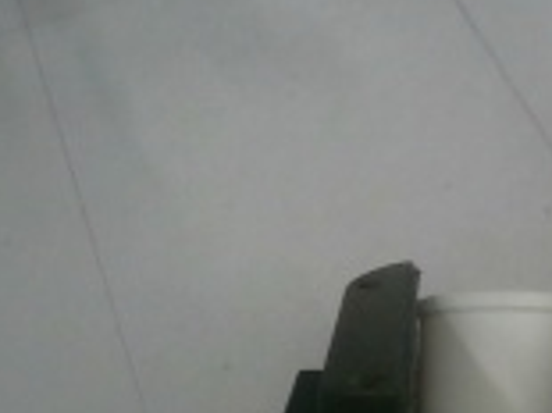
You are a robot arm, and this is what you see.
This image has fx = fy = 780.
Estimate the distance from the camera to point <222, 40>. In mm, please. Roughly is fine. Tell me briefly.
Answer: Looks like 185 mm.
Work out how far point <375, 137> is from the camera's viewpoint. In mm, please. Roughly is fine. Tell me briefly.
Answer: Approximately 163 mm.
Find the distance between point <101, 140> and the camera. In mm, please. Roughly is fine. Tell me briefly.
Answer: Close to 174 mm.
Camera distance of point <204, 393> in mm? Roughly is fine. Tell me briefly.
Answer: Depth: 140 mm.
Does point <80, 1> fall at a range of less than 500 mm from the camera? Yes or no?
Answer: Yes.
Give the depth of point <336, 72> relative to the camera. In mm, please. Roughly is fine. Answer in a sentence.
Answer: It's 174 mm away.
